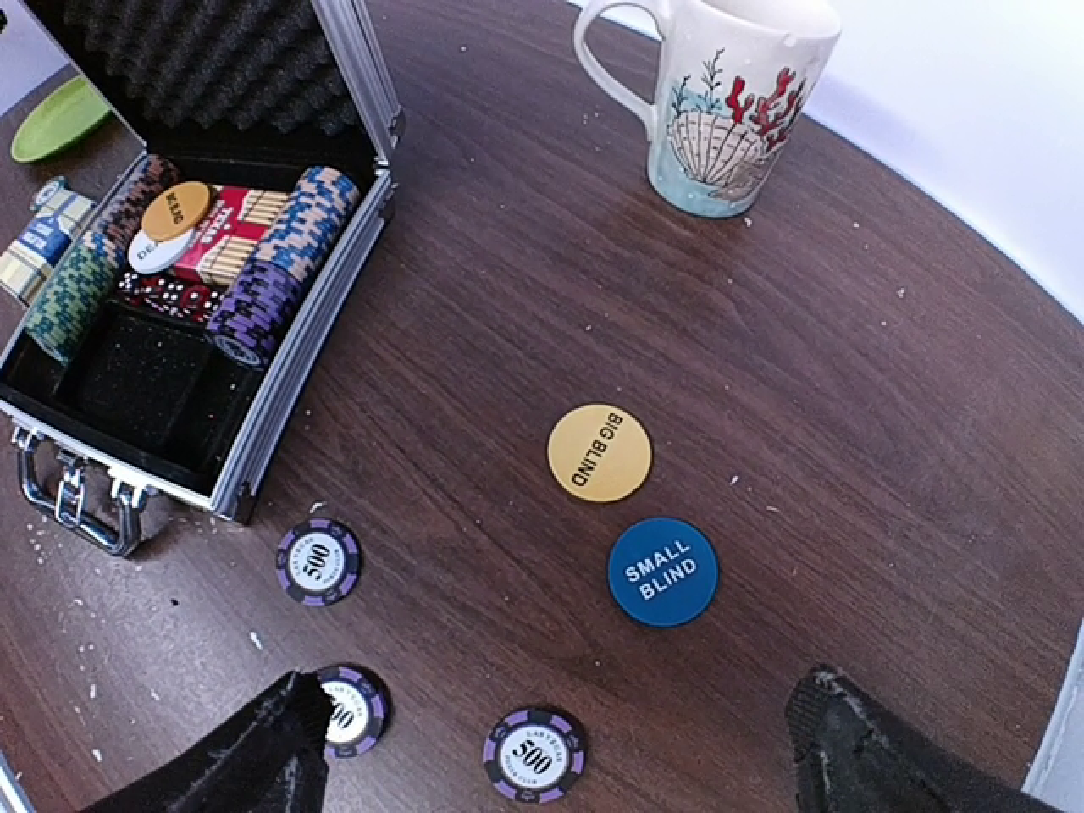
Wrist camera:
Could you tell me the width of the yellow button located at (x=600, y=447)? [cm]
Around 4.8 centimeters across.
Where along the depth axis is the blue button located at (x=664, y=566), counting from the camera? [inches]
Around 9.5 inches.
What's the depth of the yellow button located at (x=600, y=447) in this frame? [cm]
The camera is 26.4 centimeters from the yellow button located at (x=600, y=447).
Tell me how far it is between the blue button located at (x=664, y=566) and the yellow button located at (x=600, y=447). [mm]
Around 62 millimeters, point to point.
